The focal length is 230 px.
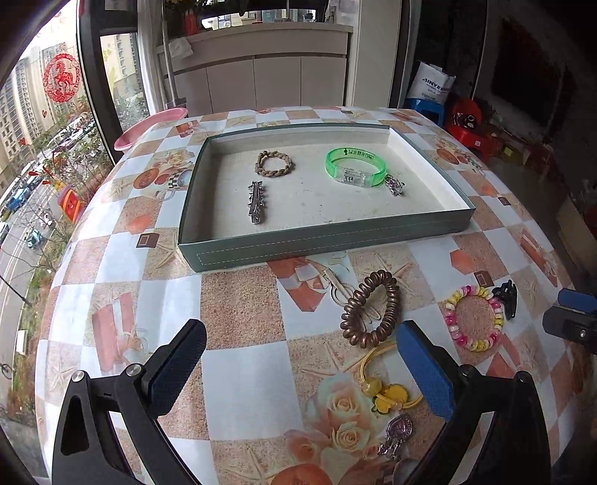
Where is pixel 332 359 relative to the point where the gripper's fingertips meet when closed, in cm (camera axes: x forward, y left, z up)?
(1.3, -2.1, -3.6)

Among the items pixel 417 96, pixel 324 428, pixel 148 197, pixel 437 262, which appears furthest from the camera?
pixel 417 96

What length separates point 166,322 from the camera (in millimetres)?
154

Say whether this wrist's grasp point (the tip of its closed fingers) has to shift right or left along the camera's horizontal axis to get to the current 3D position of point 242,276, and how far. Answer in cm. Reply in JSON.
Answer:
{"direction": "left", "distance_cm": 4.7}

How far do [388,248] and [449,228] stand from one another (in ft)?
0.261

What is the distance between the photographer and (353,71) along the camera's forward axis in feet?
3.424

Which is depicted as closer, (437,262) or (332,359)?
(332,359)

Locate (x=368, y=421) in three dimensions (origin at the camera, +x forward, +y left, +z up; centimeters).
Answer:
(11.6, -4.3, -10.7)

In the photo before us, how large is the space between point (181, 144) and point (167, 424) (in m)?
0.406

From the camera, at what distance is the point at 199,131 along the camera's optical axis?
0.370 meters

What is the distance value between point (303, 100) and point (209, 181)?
4.472 feet

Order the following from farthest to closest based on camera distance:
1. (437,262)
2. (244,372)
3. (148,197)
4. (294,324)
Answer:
(148,197) → (437,262) → (294,324) → (244,372)

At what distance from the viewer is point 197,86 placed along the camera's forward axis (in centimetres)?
102.3

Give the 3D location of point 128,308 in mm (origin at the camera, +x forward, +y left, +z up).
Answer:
(155, 150, -46)

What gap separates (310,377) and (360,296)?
65 mm

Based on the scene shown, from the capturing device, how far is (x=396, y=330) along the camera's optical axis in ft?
0.504

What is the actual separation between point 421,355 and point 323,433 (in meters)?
0.085

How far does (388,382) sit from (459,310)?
0.305 ft

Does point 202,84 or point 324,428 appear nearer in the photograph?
point 324,428

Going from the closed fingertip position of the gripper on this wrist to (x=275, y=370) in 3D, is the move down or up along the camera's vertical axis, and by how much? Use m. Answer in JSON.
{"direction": "down", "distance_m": 0.042}

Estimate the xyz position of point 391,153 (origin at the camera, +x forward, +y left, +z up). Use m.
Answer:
(0.316, -0.142, 0.159)

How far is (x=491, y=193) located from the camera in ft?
0.896

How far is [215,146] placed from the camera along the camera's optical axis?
0.289 m

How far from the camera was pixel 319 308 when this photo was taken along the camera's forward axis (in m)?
0.167

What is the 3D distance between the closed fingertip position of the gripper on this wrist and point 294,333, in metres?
0.032

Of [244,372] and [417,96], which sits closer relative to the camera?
[244,372]

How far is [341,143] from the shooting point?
1.069ft
